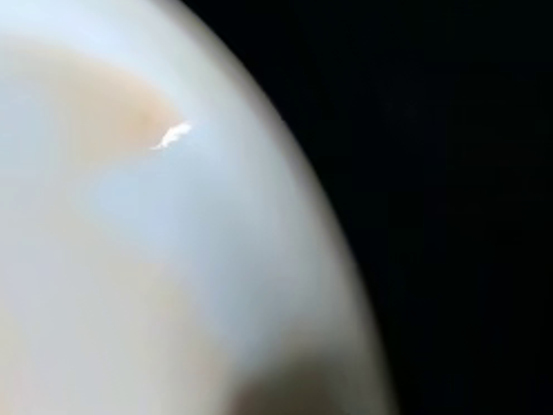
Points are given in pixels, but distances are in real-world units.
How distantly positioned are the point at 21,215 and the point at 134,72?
2.9cm

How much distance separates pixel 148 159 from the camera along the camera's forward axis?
0.11m

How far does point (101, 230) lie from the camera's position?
4.38 inches

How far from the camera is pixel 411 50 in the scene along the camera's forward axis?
10.5 cm

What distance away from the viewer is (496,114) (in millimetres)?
100

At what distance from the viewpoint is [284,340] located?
0.10 metres

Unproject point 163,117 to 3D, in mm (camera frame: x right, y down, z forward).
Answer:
(-17, -14, 110)

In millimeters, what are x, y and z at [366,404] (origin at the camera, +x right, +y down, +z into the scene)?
(12, 27, 97)

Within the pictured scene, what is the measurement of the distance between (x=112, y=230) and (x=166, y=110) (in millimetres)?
20

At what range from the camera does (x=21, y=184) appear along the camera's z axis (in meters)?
0.12

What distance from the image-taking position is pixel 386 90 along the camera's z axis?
10.5 centimetres

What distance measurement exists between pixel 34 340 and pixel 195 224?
3.2 cm

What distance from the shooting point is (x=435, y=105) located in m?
0.10

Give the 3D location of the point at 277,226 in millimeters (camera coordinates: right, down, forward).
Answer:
(0, 3, 103)

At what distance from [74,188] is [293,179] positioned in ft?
0.12

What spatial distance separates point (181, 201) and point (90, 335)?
0.03m

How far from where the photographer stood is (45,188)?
115 mm

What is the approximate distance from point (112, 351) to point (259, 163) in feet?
0.12
